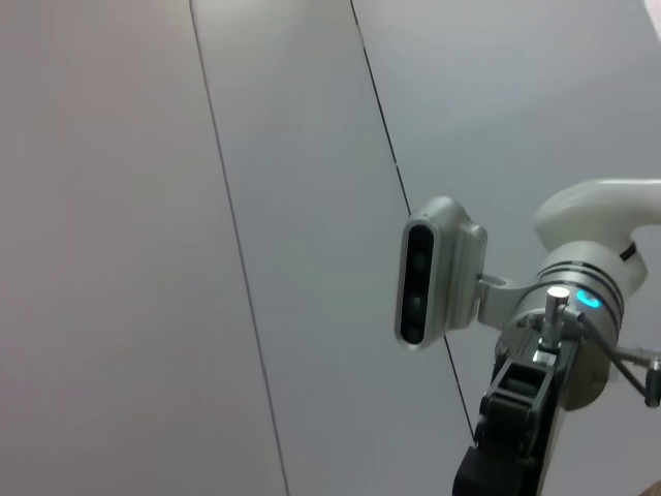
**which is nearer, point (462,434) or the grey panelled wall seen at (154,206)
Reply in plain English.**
When point (462,434) and the grey panelled wall seen at (154,206) are compared by distance to the camera, the closer is the grey panelled wall seen at (154,206).

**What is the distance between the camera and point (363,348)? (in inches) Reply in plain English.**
The distance between the lens and point (363,348) is 32.6 in.

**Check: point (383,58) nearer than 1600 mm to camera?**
Yes.

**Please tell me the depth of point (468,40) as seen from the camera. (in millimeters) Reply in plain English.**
Looking through the camera, point (468,40) is about 843 mm away.

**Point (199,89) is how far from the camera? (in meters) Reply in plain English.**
The camera is separated from point (199,89) by 0.739 m.

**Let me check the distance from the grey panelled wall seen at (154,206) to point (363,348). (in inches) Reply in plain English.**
The real-world distance between the grey panelled wall seen at (154,206) and point (363,348) is approximately 13.6 in.

